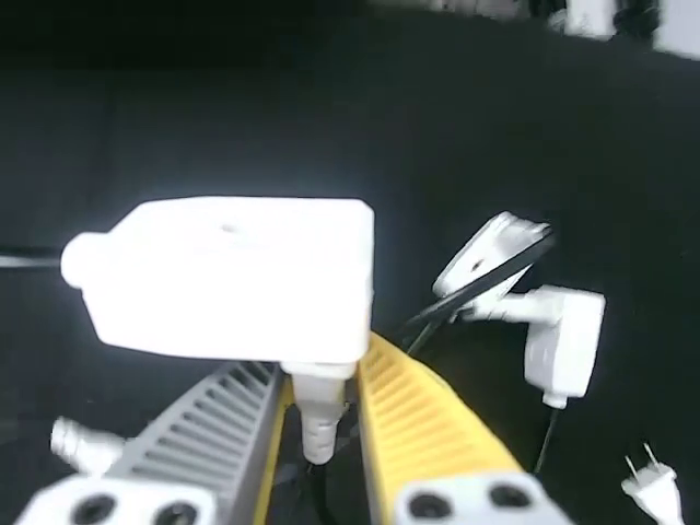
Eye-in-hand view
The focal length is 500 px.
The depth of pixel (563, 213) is 0.270 m.
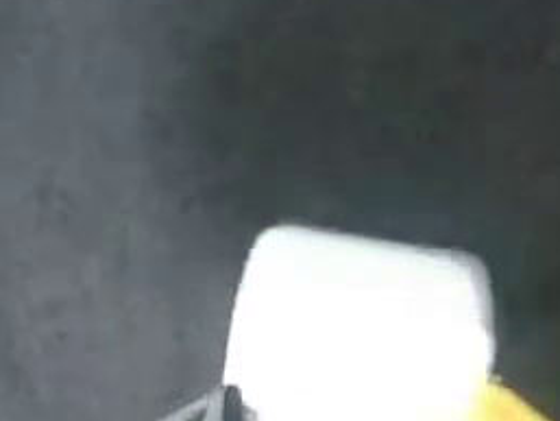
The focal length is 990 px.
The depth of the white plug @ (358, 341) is 0.106 m.
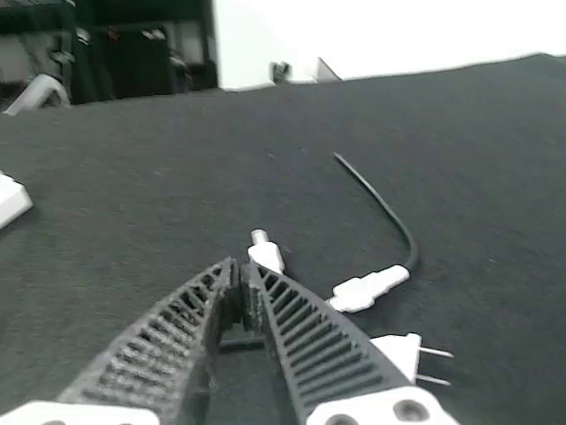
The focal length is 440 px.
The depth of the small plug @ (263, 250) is 0.258 m.
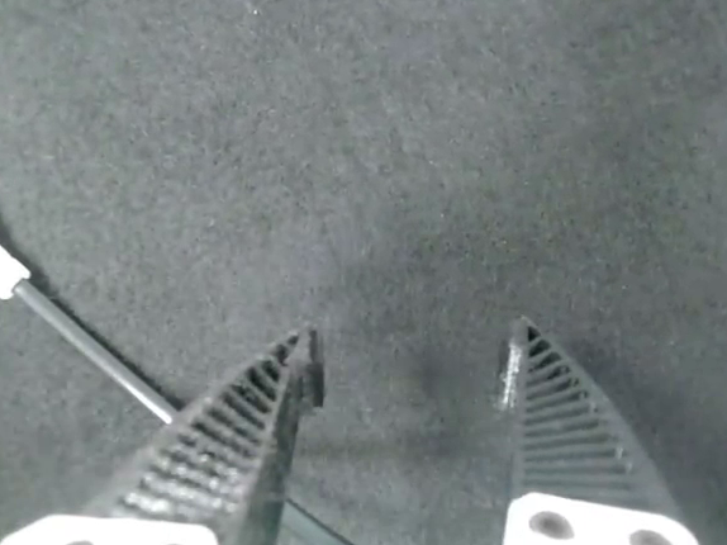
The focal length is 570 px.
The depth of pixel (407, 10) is 0.161 m.
